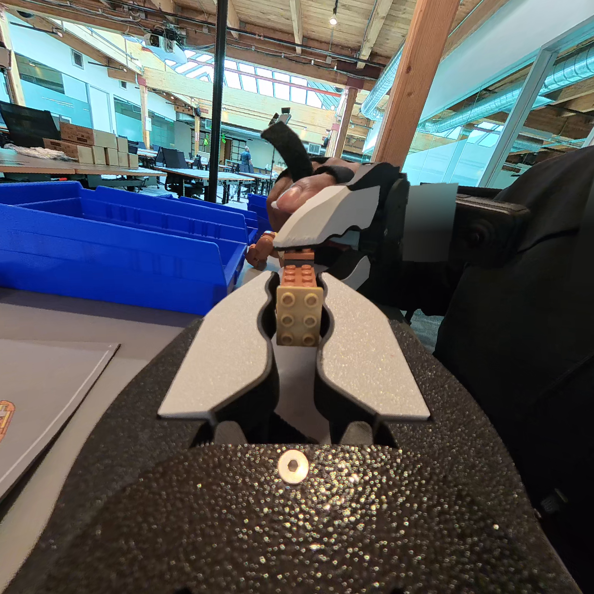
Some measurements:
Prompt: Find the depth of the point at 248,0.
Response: 3.947 m

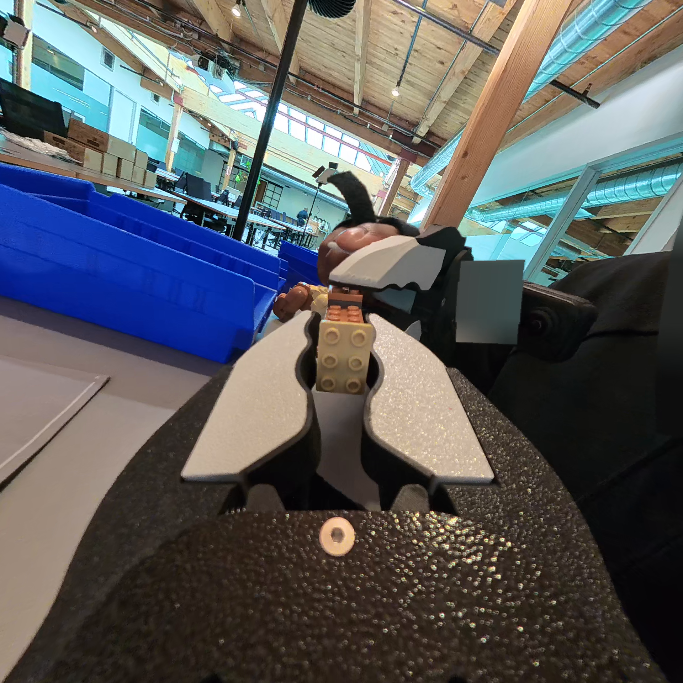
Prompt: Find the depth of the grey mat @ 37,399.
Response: 0.186 m

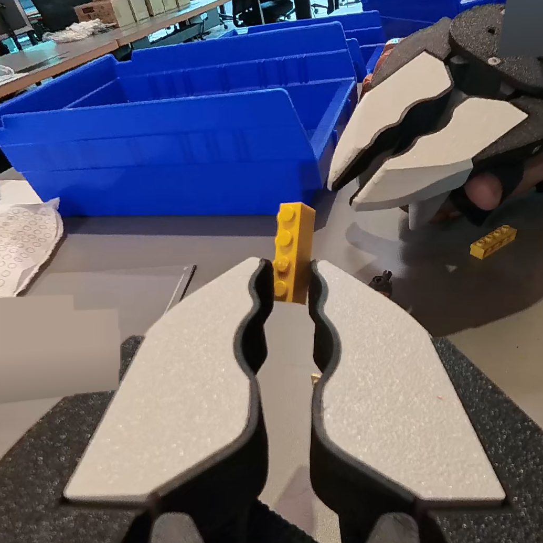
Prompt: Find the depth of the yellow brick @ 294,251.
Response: 0.135 m

